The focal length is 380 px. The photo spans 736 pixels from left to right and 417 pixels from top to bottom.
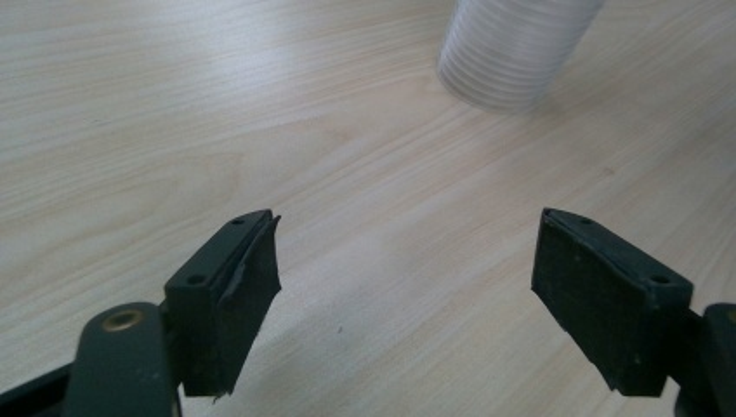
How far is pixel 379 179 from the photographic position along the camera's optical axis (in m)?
0.181

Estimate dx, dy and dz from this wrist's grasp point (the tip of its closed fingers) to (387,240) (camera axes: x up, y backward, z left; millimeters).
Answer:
(-6, -50, 1)

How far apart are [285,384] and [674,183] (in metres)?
0.234

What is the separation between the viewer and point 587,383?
0.143m

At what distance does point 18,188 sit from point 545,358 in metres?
0.219

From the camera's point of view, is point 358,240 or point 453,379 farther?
point 358,240

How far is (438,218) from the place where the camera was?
174mm

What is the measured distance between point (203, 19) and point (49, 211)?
14.4 cm

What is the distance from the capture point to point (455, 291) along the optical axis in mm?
155

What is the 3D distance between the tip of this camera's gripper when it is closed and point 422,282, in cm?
4.9

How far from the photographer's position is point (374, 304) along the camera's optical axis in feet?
0.481

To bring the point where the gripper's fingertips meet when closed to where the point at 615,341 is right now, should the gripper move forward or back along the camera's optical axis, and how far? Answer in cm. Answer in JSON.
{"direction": "back", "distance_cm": 4.3}

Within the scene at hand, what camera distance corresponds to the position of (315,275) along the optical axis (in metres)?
0.149

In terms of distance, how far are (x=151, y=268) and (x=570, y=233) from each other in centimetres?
14.0

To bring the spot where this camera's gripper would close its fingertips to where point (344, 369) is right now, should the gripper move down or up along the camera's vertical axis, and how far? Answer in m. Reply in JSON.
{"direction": "down", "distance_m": 0.049}

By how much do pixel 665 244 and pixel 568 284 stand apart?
14.8cm

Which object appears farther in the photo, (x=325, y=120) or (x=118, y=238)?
(x=325, y=120)

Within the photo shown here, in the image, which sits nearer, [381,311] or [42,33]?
[381,311]

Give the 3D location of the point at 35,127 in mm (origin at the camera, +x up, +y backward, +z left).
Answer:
(36, -166, 148)

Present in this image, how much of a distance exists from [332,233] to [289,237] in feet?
0.060

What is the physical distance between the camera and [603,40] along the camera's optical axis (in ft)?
0.968

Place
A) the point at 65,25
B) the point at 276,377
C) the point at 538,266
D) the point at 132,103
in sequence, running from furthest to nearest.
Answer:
the point at 65,25, the point at 132,103, the point at 276,377, the point at 538,266

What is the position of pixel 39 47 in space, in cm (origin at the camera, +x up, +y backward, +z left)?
(8.3, -19.3, 17.0)

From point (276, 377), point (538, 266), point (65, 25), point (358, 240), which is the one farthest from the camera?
point (65, 25)

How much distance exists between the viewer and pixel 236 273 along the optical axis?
7.4 centimetres

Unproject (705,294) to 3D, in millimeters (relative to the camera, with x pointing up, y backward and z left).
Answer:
(-40, -174, -157)

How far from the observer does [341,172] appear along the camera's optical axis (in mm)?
180
